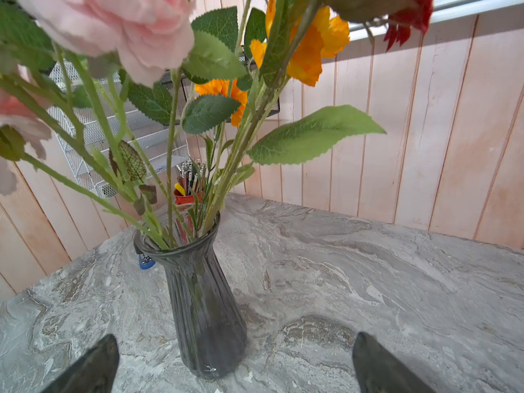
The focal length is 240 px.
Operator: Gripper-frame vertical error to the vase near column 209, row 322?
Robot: 16.2 cm down
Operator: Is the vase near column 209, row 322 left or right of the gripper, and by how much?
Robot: 3.7 cm to the left
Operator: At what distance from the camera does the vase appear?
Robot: around 30.0 cm
